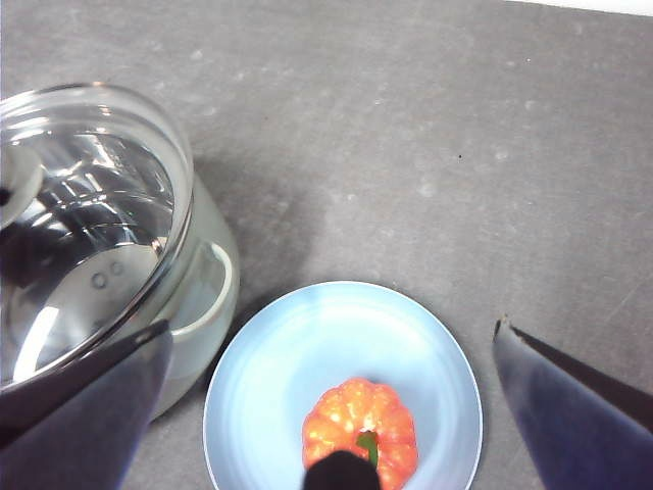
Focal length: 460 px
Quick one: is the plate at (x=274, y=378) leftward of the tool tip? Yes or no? yes
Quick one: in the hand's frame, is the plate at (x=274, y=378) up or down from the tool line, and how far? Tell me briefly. That's 163 mm down, gripper frame.
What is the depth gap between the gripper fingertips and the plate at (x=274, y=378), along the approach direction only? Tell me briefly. That'd be 191 mm.
